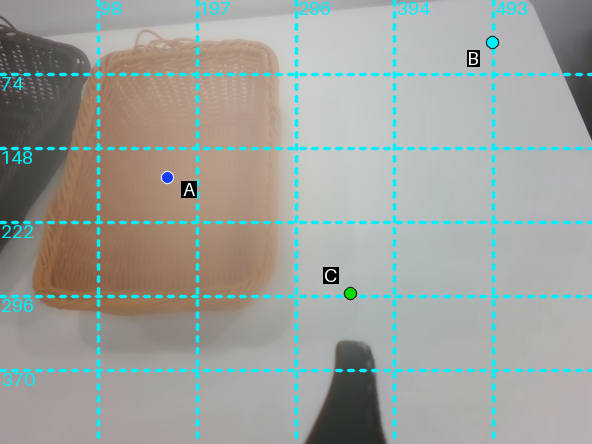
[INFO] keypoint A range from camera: 60.8 centimeters
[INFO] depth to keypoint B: 68.5 centimeters
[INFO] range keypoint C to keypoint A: 23.7 centimeters
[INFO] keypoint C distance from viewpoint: 51.9 centimeters
